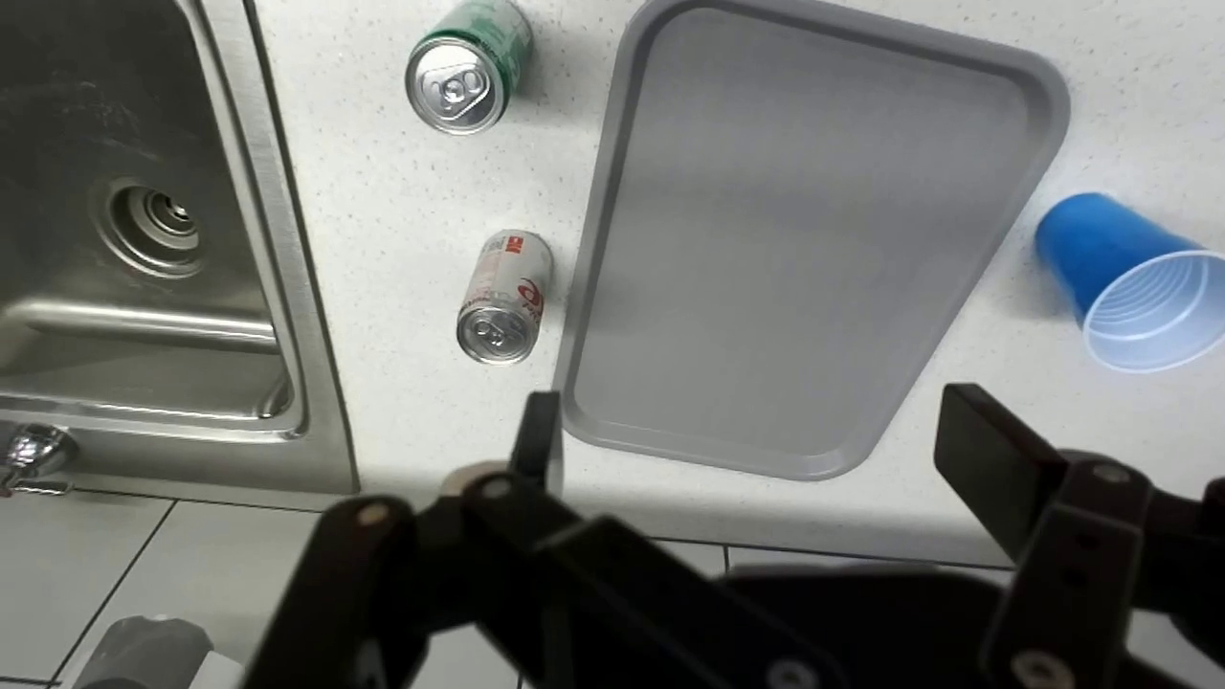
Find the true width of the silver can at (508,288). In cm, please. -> 5.4 centimeters
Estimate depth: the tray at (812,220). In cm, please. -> 52.8 centimeters
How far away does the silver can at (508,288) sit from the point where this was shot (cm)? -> 48.0 centimeters
